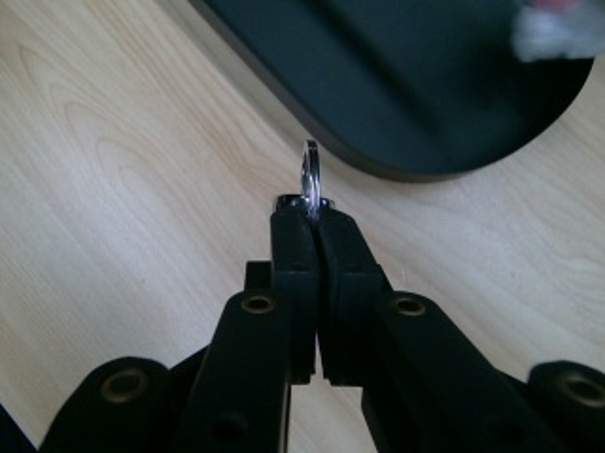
From the lens, pixel (233, 167) is about 22.7 cm away.
From where the picture was taken, pixel (178, 314) is about 22.1 cm away.
The estimated depth of pixel (581, 133) from the camera is 23.0 cm.
The camera sees pixel (0, 397) at a depth of 21.5 cm.
